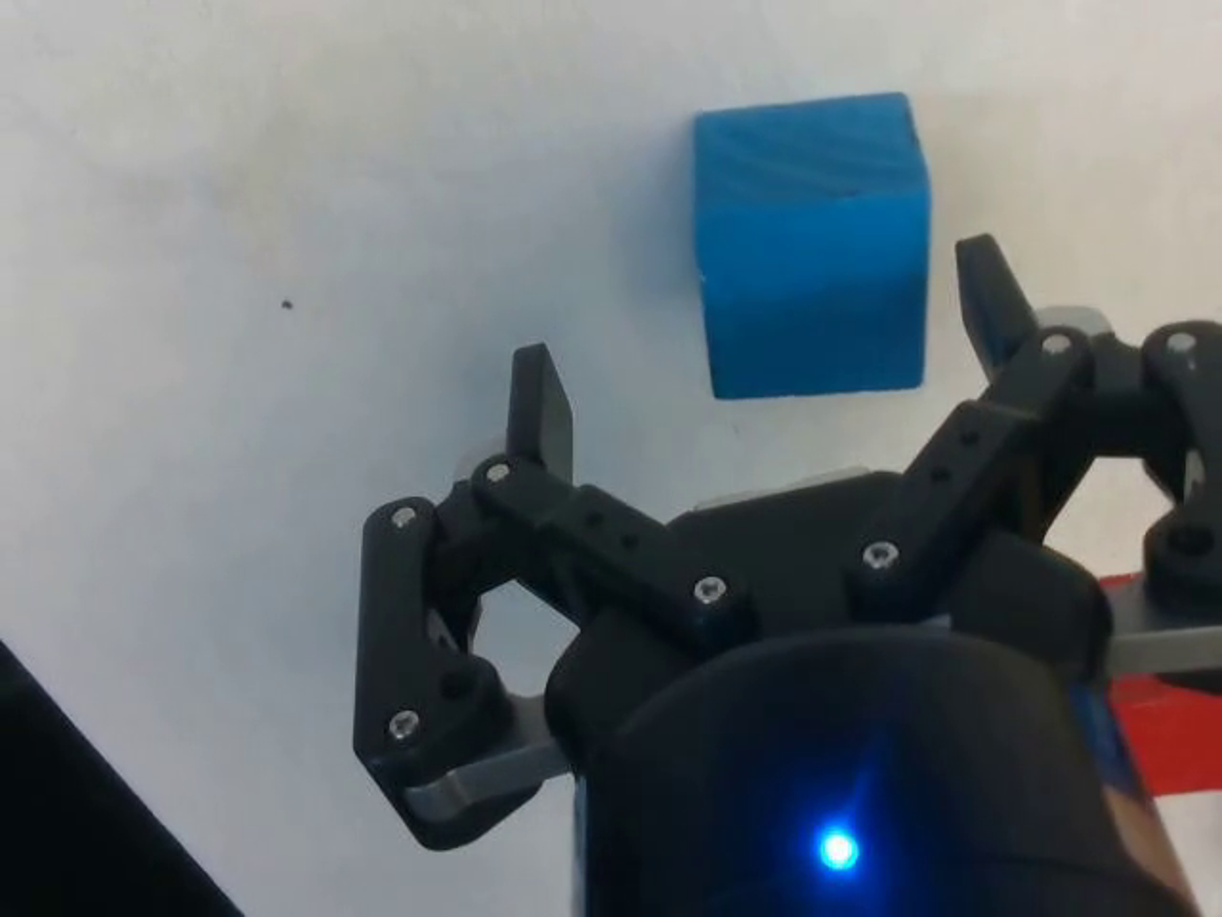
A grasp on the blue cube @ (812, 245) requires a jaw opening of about 1.9 inches.
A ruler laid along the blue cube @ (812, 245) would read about 2.7 inches.
